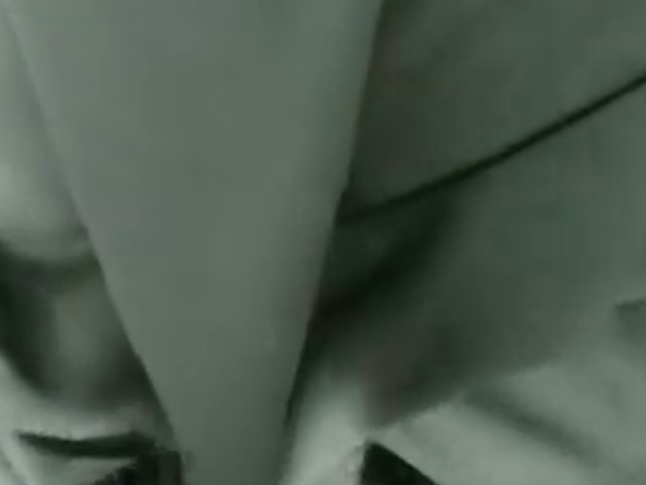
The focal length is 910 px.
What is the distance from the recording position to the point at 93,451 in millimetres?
131

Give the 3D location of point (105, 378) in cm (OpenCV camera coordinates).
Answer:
(-3.2, 2.0, 13.0)

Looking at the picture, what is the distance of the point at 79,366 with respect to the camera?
12.9 centimetres

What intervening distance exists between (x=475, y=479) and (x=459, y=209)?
48mm

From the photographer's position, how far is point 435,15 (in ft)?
0.42

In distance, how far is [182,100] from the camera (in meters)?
0.12

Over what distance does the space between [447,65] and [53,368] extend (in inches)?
2.74

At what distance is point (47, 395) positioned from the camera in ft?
0.42

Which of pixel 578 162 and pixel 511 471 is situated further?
pixel 511 471

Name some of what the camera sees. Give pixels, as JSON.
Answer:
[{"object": "olive fabric", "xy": [235, 241]}]

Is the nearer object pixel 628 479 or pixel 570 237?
pixel 570 237

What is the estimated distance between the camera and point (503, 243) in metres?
0.13

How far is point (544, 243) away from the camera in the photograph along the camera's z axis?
0.13 metres

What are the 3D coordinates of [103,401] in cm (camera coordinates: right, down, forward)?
(-3.2, 2.3, 12.9)

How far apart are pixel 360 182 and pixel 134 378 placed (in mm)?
43

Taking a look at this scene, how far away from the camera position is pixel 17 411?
127 mm
